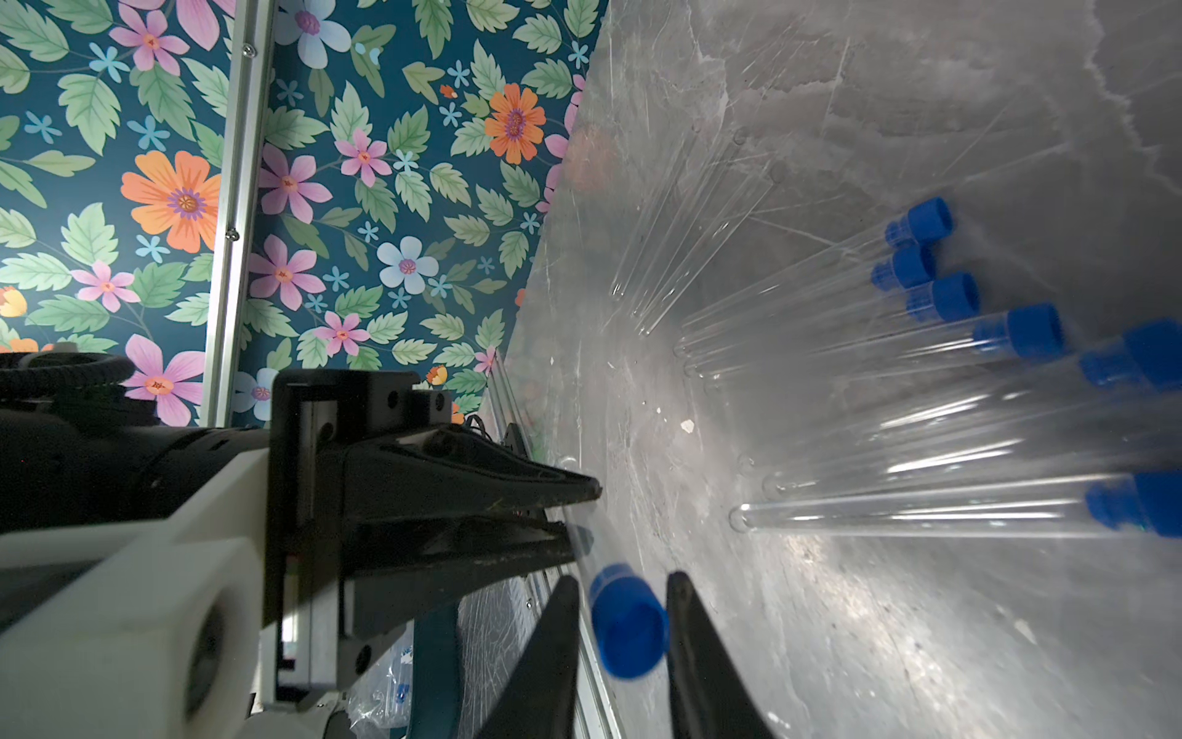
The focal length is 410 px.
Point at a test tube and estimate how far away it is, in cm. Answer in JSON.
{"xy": [925, 224], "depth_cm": 16.3}
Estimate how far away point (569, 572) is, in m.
0.385
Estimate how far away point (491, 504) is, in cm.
13.8
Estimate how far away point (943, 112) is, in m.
0.176
